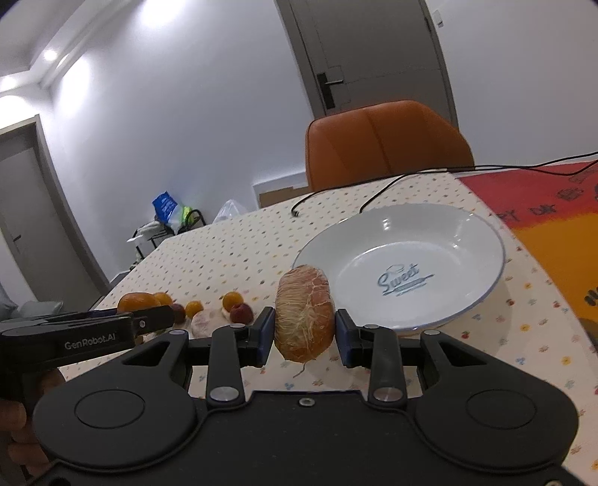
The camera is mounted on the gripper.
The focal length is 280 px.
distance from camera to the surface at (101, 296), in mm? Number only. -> 2350
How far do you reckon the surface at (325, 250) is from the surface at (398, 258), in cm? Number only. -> 8.3
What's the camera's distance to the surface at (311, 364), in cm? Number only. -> 21.6
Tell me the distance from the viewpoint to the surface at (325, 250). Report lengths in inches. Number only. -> 12.6
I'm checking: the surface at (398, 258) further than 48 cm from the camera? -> No
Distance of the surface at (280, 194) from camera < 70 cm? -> No
